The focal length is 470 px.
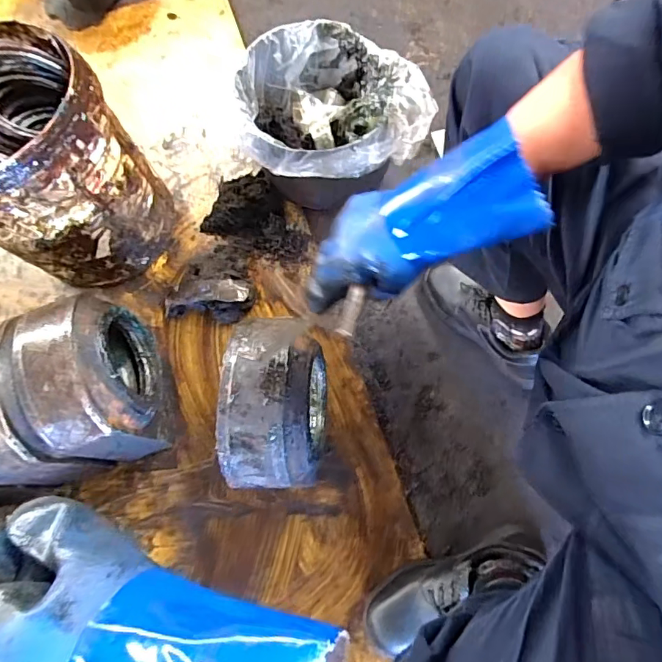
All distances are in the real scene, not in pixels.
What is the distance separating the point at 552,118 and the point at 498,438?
528 millimetres

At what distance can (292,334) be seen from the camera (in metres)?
0.603

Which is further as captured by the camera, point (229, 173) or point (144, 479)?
point (229, 173)

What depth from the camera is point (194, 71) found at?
106.8cm

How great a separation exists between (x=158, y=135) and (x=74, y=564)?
1027mm

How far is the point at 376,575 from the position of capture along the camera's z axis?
70.0cm

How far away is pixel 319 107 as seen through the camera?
0.860 m

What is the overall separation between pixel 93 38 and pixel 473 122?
1.120 meters

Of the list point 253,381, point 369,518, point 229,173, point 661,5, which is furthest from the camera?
point 229,173

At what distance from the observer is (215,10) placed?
1.114 metres

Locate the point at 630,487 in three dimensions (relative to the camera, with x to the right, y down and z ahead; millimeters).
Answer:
(184, 96, 279)

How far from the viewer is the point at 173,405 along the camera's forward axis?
81.3 centimetres

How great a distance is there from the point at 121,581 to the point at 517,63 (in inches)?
19.39

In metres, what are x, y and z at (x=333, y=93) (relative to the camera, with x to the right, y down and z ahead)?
(0.006, -0.448, 0.851)

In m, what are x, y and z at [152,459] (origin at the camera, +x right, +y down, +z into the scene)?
(-0.287, 0.206, 0.800)

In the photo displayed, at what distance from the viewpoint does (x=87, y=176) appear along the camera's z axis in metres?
0.685

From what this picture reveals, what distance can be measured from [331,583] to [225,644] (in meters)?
0.548

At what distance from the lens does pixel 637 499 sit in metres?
0.275

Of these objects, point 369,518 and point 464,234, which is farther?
point 369,518

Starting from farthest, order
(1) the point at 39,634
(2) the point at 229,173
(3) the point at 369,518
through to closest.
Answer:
(2) the point at 229,173, (3) the point at 369,518, (1) the point at 39,634

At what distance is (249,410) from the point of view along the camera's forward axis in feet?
1.849

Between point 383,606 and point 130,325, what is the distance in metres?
0.543

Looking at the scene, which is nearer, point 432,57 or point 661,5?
point 661,5
